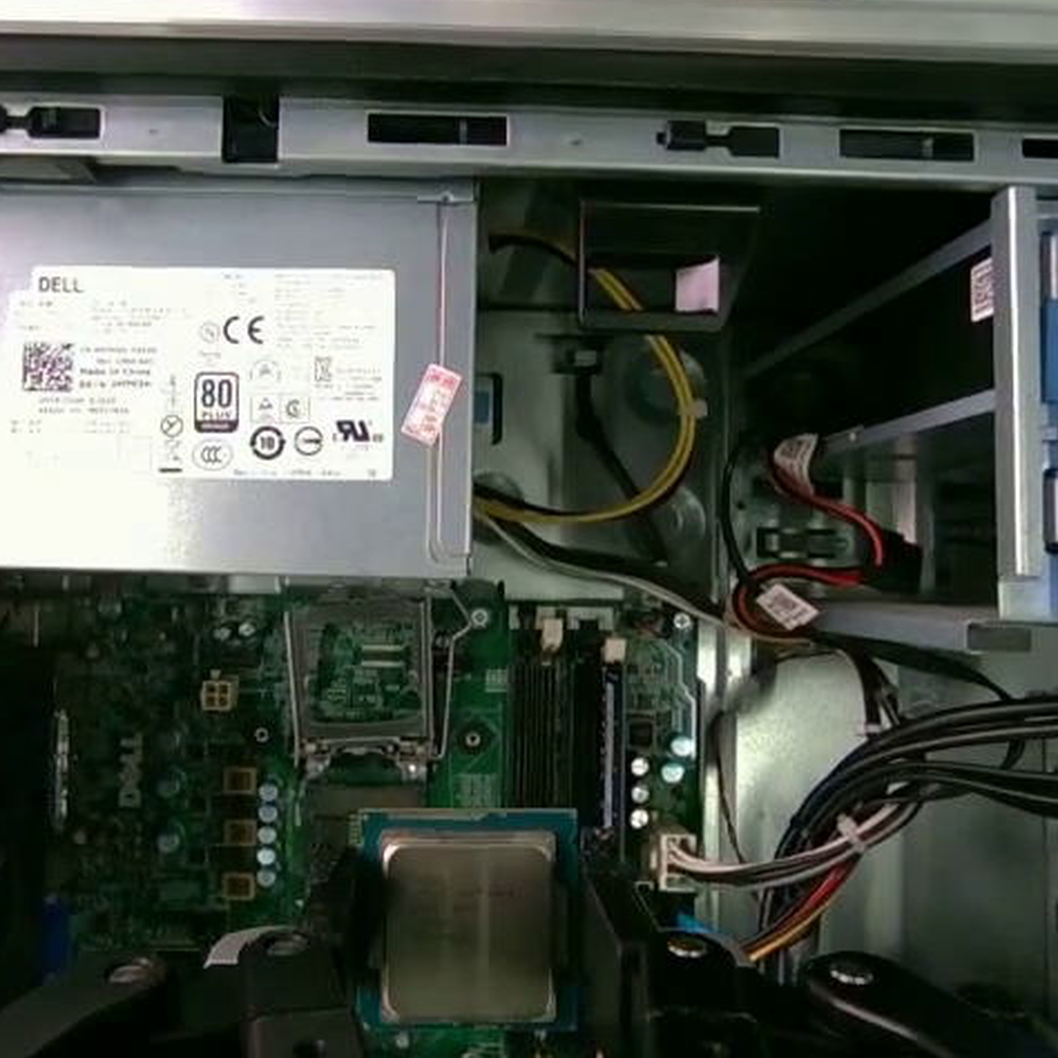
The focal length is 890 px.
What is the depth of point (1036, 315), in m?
0.172
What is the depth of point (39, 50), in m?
0.163
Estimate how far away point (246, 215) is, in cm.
17.8
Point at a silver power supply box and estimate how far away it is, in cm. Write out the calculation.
Location: (190, 376)
Edge pixels: (140, 570), (148, 186)
Apparent size = sqrt((148 - 140)**2 + (570 - 186)**2) = 384 px
Real size ~ 7.8 cm
Depth = focal length * real size / apparent size = 890 * 7.8 / 384 = 18.1 cm
